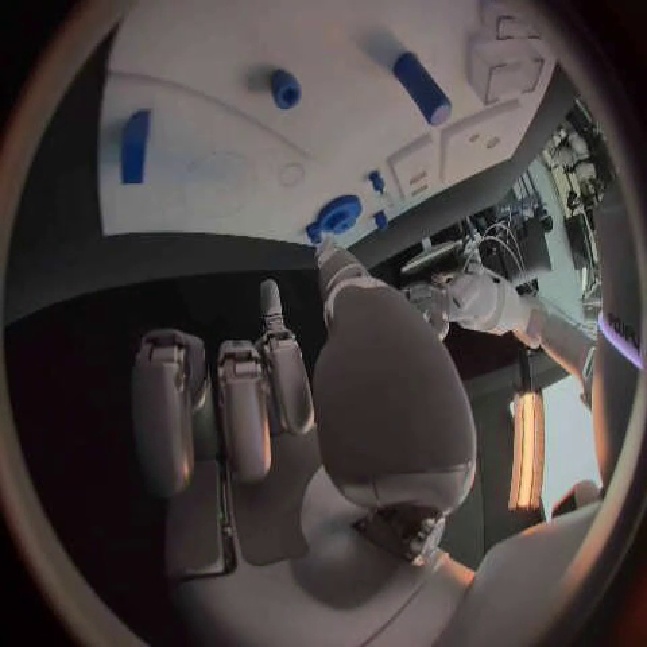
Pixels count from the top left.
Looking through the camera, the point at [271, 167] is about 128 mm away.
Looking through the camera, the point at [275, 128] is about 94 mm away.
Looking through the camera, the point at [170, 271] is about 193 mm away.
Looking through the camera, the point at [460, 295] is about 244 mm away.
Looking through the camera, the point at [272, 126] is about 92 mm away.
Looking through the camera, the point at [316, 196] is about 188 mm away.
